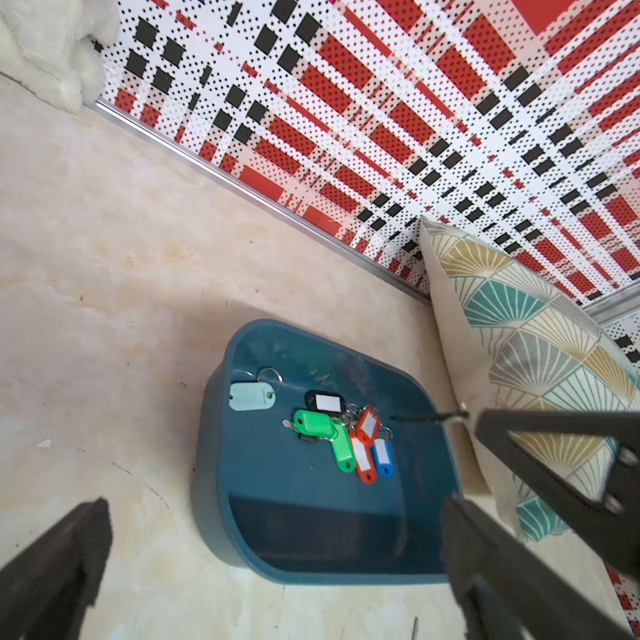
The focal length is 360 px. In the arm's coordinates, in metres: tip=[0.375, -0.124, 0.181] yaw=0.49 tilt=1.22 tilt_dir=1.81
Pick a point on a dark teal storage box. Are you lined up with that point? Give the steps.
Dark teal storage box: at (290, 518)
Where the gripper would land if lowered straight down: (102, 576)
Gap right in the image ≈ 0.133 m
Gap up in the image ≈ 0.041 m
Image right, in the arm's axes = (cos(yaw), sin(yaw)) = (cos(0.49), sin(0.49)) = (0.882, 0.471)
Image up, in the arm's axes = (-sin(yaw), cos(yaw)) = (-0.471, 0.882)
Move = gap right · image right + gap up · image up = 0.133 · (0.882, 0.471) + 0.041 · (-0.471, 0.882) = (0.098, 0.099) m
Goal = tip + move = (0.375, -0.124) + (0.098, 0.099) = (0.473, -0.025) m
Length of the move = √(0.098² + 0.099²) = 0.139 m
Lined up (within 0.02 m)? 0.139 ≥ 0.02, so no
